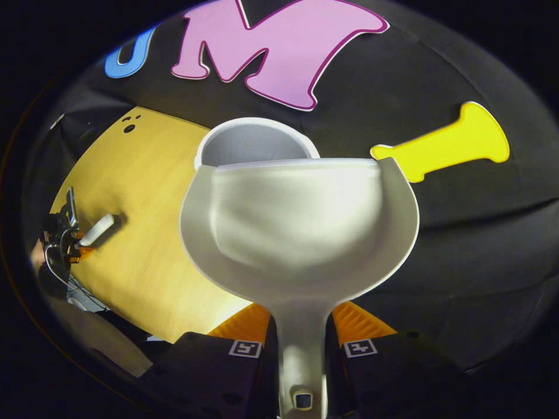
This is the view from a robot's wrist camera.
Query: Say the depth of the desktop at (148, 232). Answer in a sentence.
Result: From the viewpoint of this photo, the desktop at (148, 232) is 429mm away.
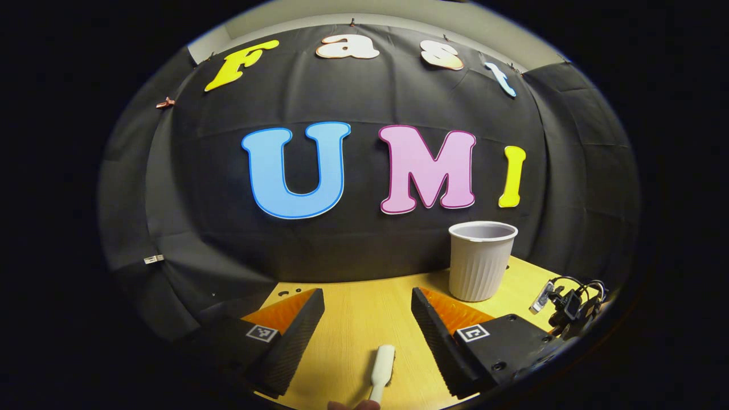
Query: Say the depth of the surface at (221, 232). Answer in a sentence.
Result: From the viewpoint of this photo, the surface at (221, 232) is 630mm away.
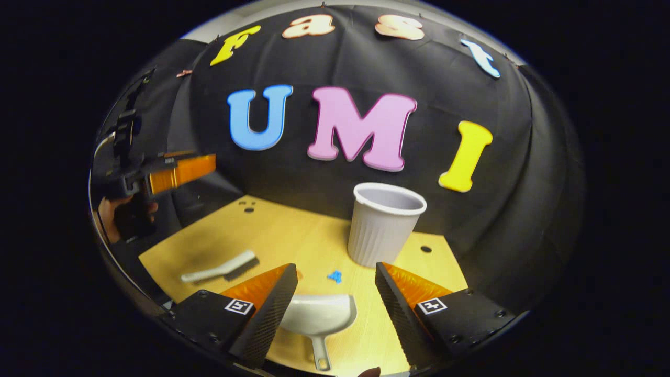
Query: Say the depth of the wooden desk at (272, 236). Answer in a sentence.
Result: From the viewpoint of this photo, the wooden desk at (272, 236) is 600mm away.
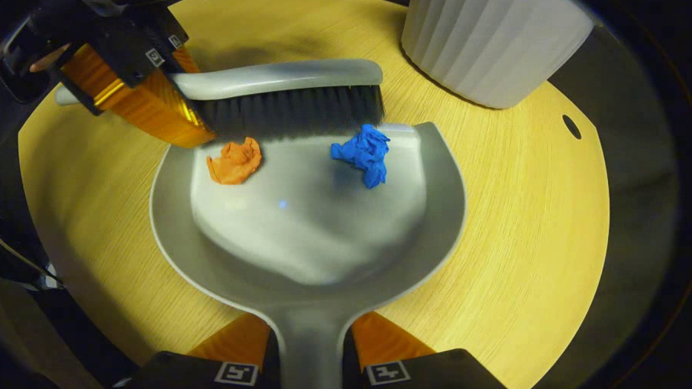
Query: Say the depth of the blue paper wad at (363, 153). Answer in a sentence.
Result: From the viewpoint of this photo, the blue paper wad at (363, 153) is 175mm away.
